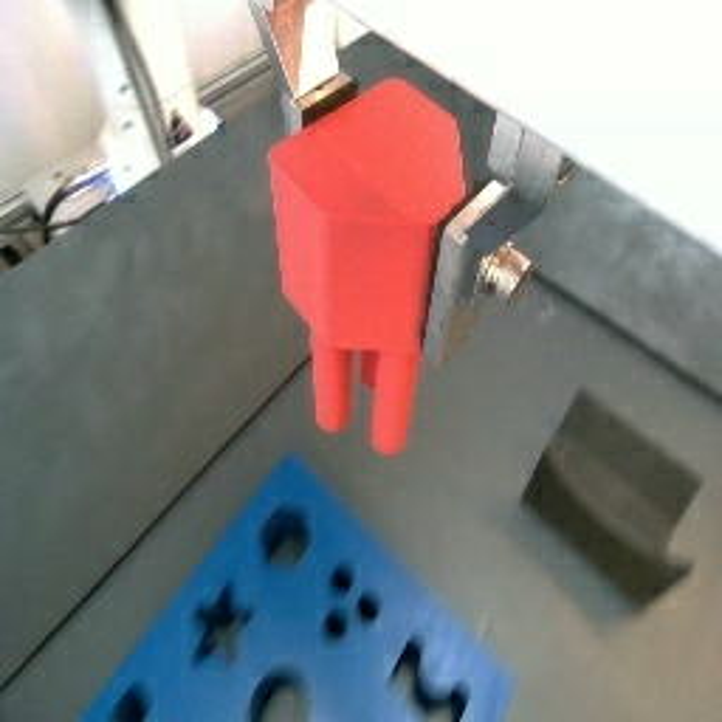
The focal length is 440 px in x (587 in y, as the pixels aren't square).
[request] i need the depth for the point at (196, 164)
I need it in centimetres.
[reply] Roughly 44.2 cm from the viewpoint.
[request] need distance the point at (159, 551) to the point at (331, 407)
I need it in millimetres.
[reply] Somewhere around 309 mm.
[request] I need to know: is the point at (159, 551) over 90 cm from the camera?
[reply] no
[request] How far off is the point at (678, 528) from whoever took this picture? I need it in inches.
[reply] I'd say 16.3 in.
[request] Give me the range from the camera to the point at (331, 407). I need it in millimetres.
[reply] The camera is 187 mm from the point at (331, 407).
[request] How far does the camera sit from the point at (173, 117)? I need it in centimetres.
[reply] Close to 53.3 cm.
